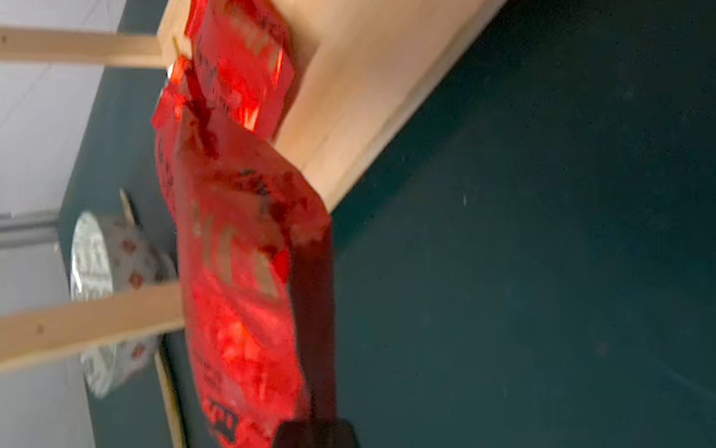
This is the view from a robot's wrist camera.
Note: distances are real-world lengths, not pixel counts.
Question: Straight-line distance, pixel 593,313 to pixel 416,291?
Answer: Roughly 2.8 inches in a straight line.

Question: Tell me which of pixel 18,345 and pixel 610,12 sits nearer to the lens.
Answer: It looks like pixel 610,12 is nearer.

Question: Tell me how far into the scene pixel 416,291 sits, measured from the camera.
Answer: Estimated at 9.3 inches.

Question: Estimate, in the real 3D scene, the distance from pixel 301,194 to pixel 18,345.
Answer: Around 7.9 inches, point to point.

Question: I'm wondering how far pixel 610,12 is from pixel 679,171.
Answer: Estimated: 1.8 inches.

